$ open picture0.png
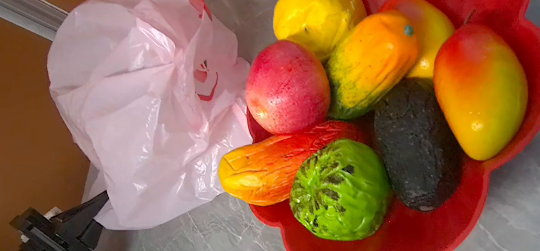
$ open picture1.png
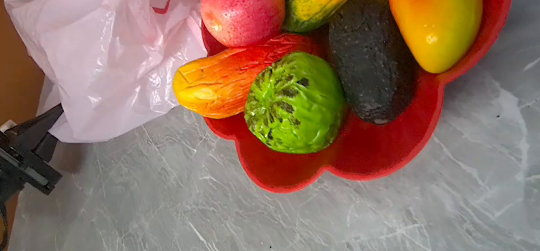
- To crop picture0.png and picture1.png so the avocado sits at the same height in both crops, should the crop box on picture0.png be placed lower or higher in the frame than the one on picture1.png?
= lower
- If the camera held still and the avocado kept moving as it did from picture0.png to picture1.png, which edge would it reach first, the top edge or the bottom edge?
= the top edge
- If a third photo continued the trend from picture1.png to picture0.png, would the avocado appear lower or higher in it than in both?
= lower
